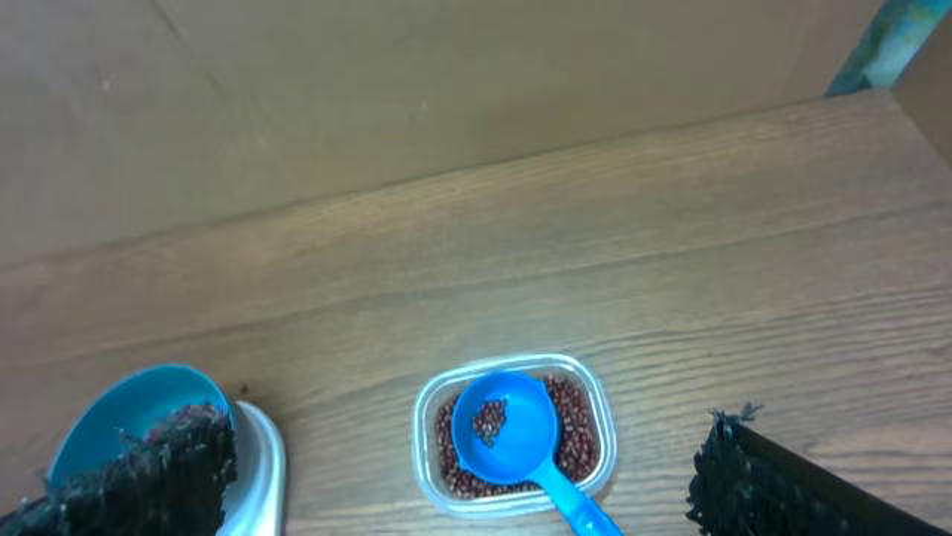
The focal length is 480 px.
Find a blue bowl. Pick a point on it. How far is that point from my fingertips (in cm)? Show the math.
Where the fingertips would meet: at (470, 443), depth: about 9.5 cm
Blue bowl: at (164, 387), depth: about 44.8 cm
Forward = object depth - fingertip depth = 44.8 - 9.5 = 35.3 cm
Right of the fingertips: about -28.8 cm
Down from the fingertips: about 7.9 cm
Distance = sqrt(forward^2 + right^2 + down^2) = sqrt(35.3^2 + (-28.8)^2 + 7.9^2) = 46.2 cm
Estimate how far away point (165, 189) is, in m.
0.59
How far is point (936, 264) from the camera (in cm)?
46.0
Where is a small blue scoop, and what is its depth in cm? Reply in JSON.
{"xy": [516, 460], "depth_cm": 40.1}
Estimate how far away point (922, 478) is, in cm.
38.3
